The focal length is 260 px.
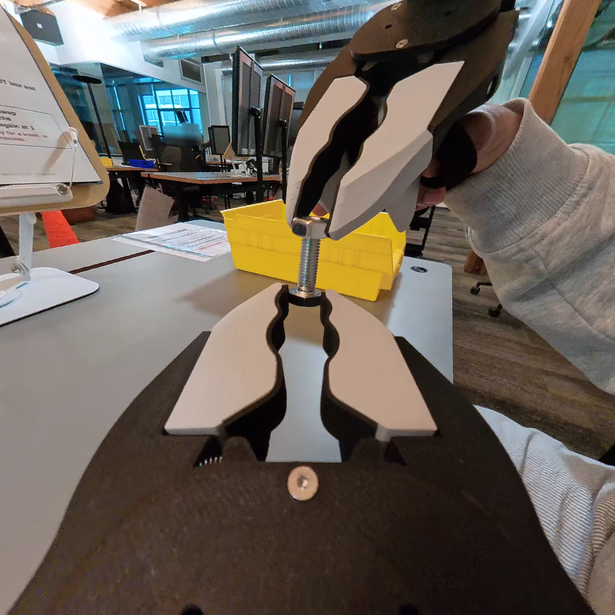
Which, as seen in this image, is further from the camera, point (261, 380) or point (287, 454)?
point (287, 454)

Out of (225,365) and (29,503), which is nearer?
(225,365)

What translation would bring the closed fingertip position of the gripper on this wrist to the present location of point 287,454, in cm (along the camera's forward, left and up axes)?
(4.4, 1.3, -11.6)

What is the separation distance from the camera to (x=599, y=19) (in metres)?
3.37

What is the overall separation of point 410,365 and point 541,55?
6133 millimetres

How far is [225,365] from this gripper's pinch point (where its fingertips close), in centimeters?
7.3

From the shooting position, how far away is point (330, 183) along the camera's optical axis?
14.8 centimetres

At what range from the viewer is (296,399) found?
232 millimetres

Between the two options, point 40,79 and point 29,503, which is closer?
point 29,503

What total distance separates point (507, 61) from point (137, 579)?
6588 millimetres

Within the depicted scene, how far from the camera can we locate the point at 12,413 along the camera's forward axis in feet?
0.67

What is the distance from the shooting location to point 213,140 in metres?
3.26

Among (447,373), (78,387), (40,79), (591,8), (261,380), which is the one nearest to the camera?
(261,380)

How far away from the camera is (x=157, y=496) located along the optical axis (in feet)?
0.16

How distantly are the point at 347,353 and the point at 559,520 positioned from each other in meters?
0.29

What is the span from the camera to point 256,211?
0.51m

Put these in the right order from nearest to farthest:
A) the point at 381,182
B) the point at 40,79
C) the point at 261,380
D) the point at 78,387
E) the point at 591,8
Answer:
the point at 261,380
the point at 381,182
the point at 78,387
the point at 40,79
the point at 591,8

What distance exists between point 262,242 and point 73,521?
1.322 ft

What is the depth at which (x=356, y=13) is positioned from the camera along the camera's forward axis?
3856mm

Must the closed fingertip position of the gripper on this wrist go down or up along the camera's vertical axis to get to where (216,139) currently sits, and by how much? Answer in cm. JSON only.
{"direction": "up", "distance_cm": 211.4}

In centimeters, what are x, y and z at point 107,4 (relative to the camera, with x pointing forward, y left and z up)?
(489.1, 379.1, 573.4)

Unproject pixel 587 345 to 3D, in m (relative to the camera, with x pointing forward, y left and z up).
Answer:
(0.215, -0.233, -0.031)

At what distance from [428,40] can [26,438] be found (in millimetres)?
347

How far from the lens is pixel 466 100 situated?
0.342ft

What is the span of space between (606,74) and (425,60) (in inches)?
266.93

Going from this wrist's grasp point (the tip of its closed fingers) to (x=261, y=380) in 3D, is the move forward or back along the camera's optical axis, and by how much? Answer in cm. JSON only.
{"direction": "back", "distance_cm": 6.8}

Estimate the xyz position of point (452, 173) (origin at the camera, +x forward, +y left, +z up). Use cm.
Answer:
(13.4, -7.5, 7.0)
